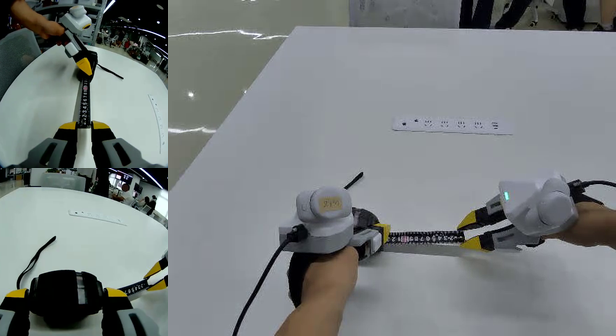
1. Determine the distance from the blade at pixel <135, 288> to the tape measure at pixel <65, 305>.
Roughly 14.9 cm in a straight line.
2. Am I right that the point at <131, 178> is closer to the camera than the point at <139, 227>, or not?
No
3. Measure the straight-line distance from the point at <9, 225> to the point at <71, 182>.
Just about 82.7 cm.
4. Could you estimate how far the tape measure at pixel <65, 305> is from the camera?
Its depth is about 7.1 cm.
